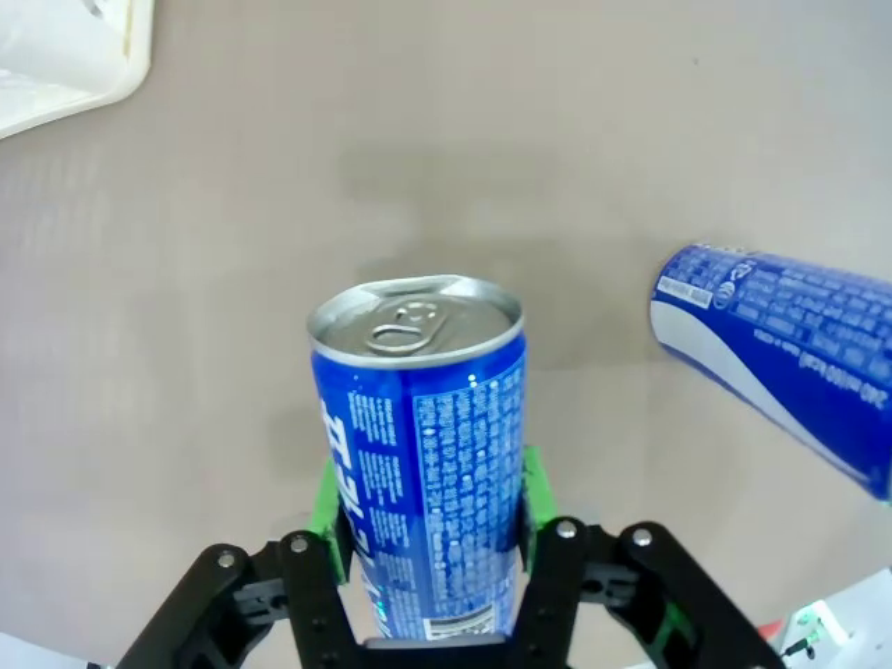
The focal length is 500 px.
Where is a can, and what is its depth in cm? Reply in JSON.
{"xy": [420, 358], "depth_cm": 10.5}
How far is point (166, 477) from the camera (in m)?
0.20
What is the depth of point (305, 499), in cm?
21.0
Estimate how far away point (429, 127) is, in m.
0.17
